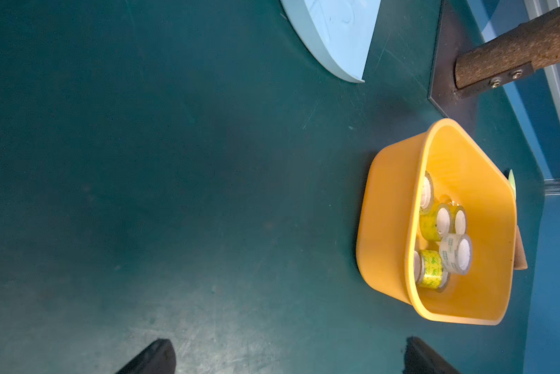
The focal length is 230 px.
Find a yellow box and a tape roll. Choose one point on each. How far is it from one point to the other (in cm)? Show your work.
Yellow box: at (443, 152), depth: about 24.7 cm
Tape roll: at (455, 245), depth: about 26.5 cm
Offset in the image plane: about 9.8 cm
Depth offset = 26.5 - 24.7 = 1.8 cm
Straight-line distance = sqrt(offset in the image plane^2 + depth offset^2) = sqrt(9.8^2 + 1.8^2) = 10.0 cm
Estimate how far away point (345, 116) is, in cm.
22.0
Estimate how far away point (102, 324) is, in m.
0.124
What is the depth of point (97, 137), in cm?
12.2
